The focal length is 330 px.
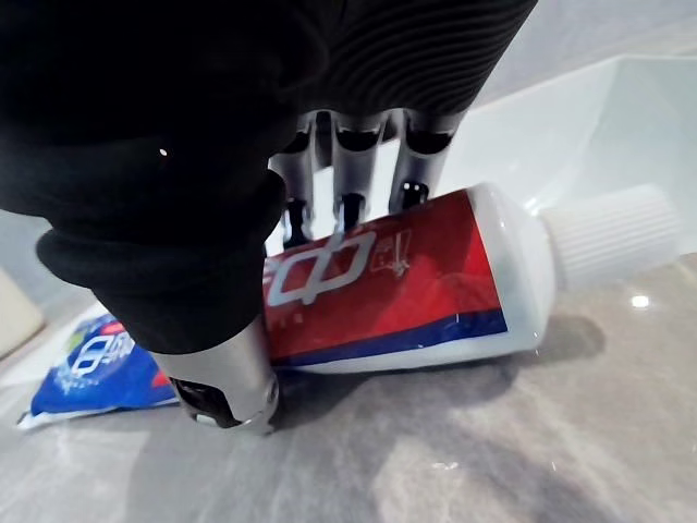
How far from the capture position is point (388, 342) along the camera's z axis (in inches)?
3.48

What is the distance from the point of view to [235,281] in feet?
0.18

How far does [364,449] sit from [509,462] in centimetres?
3.5

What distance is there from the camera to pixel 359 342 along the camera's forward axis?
0.293 ft

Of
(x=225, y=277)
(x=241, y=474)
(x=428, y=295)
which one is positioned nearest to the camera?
(x=225, y=277)

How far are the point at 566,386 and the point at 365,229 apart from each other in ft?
0.23

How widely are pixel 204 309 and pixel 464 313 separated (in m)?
0.06

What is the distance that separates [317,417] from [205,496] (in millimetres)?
38

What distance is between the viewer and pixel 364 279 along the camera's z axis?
3.34 inches

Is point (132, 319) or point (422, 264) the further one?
point (422, 264)

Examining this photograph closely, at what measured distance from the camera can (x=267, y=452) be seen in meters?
0.10

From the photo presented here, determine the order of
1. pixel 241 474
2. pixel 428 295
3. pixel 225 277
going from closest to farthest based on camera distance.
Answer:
1. pixel 225 277
2. pixel 428 295
3. pixel 241 474

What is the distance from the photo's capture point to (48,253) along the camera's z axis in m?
0.05

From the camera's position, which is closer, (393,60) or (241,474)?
(393,60)

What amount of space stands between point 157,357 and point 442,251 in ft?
0.22

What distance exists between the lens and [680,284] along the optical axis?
10.1cm

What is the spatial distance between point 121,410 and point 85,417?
19 millimetres

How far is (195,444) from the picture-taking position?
0.426 feet

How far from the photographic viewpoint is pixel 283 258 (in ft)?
0.41

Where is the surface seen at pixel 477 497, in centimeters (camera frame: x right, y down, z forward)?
(2.9, 4.7, 6.9)

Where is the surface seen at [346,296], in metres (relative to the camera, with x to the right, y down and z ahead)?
(0.002, 0.006, 0.093)

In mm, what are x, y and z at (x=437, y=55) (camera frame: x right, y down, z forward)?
(19, -43, 65)

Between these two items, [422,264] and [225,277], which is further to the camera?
[422,264]
